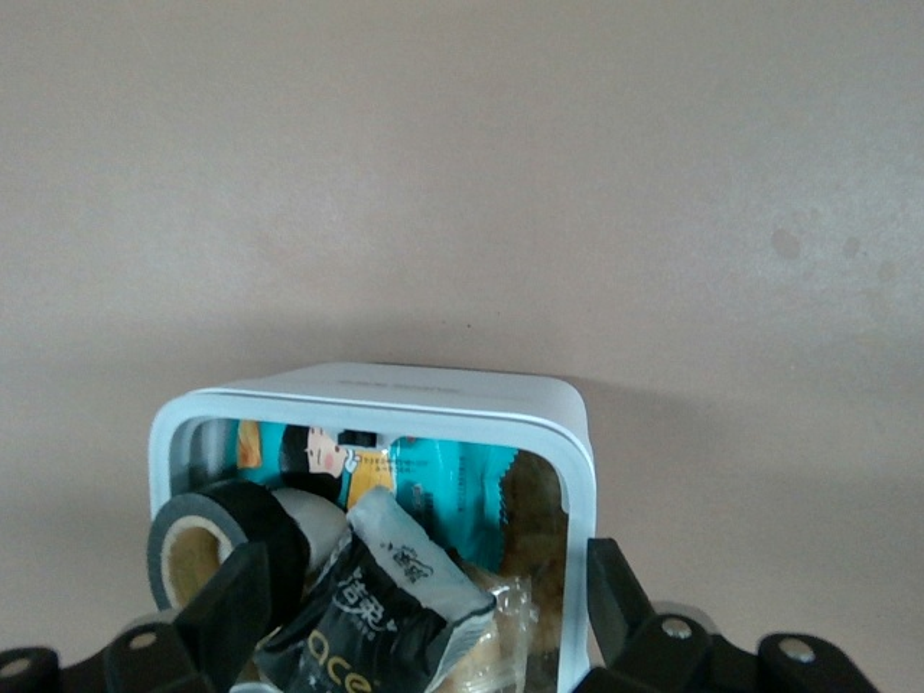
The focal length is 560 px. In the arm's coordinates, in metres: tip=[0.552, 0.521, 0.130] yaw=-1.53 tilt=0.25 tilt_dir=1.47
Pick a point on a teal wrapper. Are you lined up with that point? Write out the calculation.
Teal wrapper: at (432, 484)
Going straight down, the gripper lands at: (450, 520)
Gap right in the picture ≈ -0.006 m
Gap up in the picture ≈ 0.012 m
Picture right, in the arm's axes = (cos(yaw), sin(yaw)) = (cos(-1.53), sin(-1.53)) = (0.041, -0.999)
Picture up, in the arm's axes = (-sin(yaw), cos(yaw)) = (0.999, 0.041)
Move = gap right × picture right + gap up × picture up = -0.006 × (0.041, -0.999) + 0.012 × (0.999, 0.041) = (0.012, 0.006) m
Target = tip + move = (0.552, 0.521) + (0.012, 0.006) = (0.564, 0.527) m
Length of the move = √(0.012² + 0.006²) = 0.013 m
Lined up (within 0.02 m)? 0.013 < 0.02, so yes
